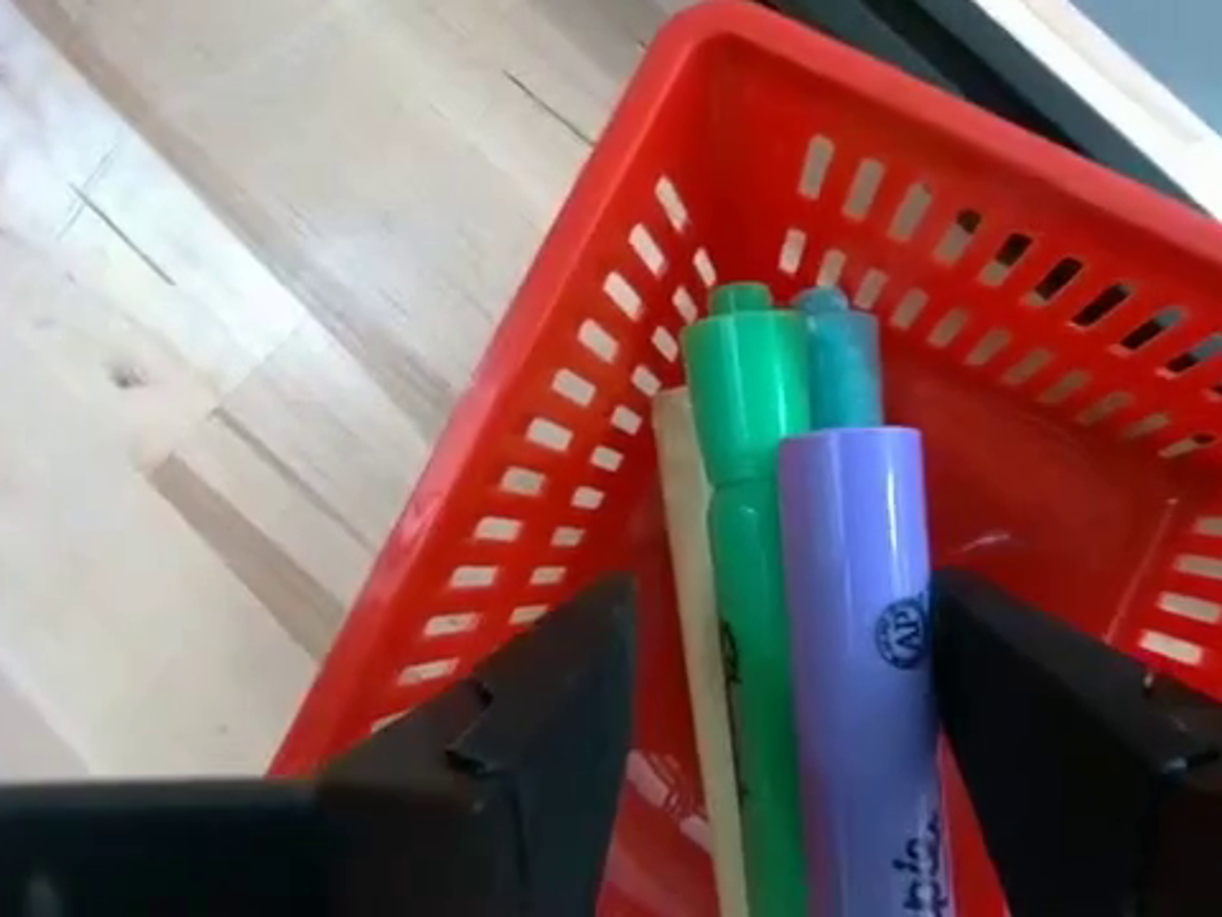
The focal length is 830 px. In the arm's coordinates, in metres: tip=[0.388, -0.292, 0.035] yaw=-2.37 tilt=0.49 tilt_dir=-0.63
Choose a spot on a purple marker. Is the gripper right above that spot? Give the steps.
Purple marker: at (854, 467)
Going straight down, the gripper lands at: (789, 599)
Offset right in the picture ≈ 0.008 m
Offset up in the picture ≈ 0.016 m
Picture right, in the arm's axes = (cos(yaw), sin(yaw)) = (cos(-2.37), sin(-2.37)) = (-0.717, -0.697)
Picture up, in the arm's axes = (-sin(yaw), cos(yaw)) = (0.697, -0.717)
Move = offset right * picture right + offset up * picture up = 0.008 * (-0.717, -0.697) + 0.016 * (0.697, -0.717) = (0.005, -0.017) m
Goal = tip + move = (0.388, -0.292) + (0.005, -0.017) = (0.393, -0.309) m
Distance to move = sqrt(0.005^2 + (-0.017)^2) = 0.018 m
Lined up (within 0.02 m)? 0.018 < 0.02, so yes
